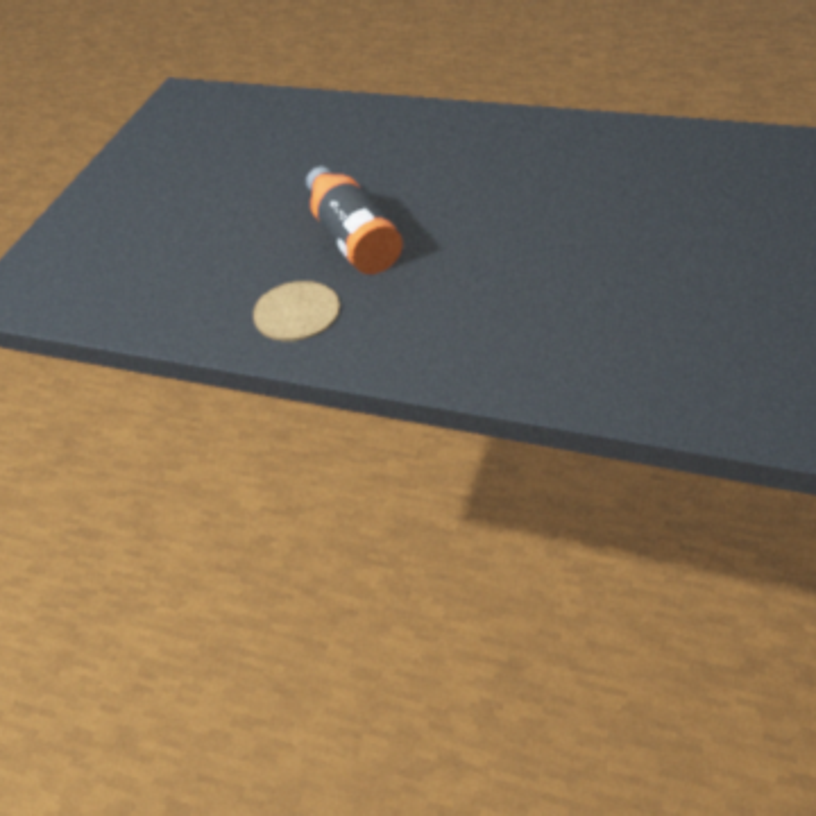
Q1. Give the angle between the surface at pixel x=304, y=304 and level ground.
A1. 0°

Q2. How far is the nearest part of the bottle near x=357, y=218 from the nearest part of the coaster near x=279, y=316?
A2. 3.4 centimeters

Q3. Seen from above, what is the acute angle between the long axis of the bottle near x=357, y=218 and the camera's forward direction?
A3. 21°

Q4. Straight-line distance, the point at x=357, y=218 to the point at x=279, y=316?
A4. 12.8 centimeters

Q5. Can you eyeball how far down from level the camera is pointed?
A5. 46°

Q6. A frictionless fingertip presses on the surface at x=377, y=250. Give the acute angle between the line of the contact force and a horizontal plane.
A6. 0°

